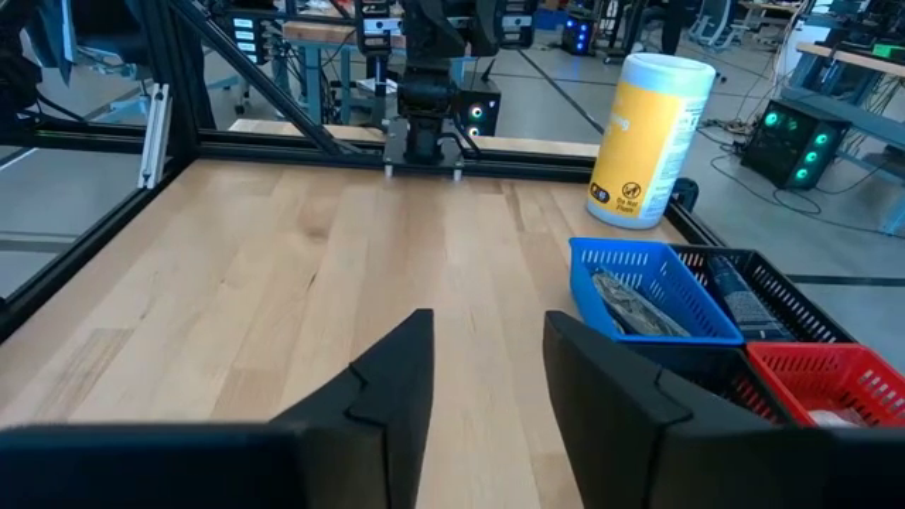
end effector tip to the blue bin near [642, 262] distance (centimetres) = 44
